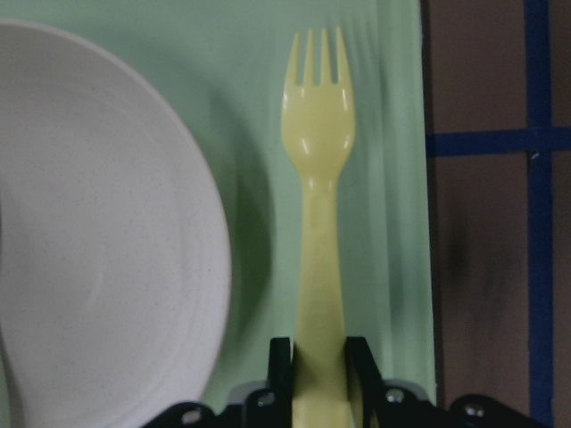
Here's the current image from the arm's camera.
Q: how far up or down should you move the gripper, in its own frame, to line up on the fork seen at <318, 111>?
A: Up: 9.8 cm.
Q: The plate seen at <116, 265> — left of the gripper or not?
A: Yes.
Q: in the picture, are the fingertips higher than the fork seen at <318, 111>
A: No.
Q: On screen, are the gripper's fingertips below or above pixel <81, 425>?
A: Above.
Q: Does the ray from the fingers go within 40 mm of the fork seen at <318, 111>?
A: No.
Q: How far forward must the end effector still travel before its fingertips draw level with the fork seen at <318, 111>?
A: Approximately 1.1 cm.
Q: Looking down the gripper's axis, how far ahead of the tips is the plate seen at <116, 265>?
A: 2.6 cm.
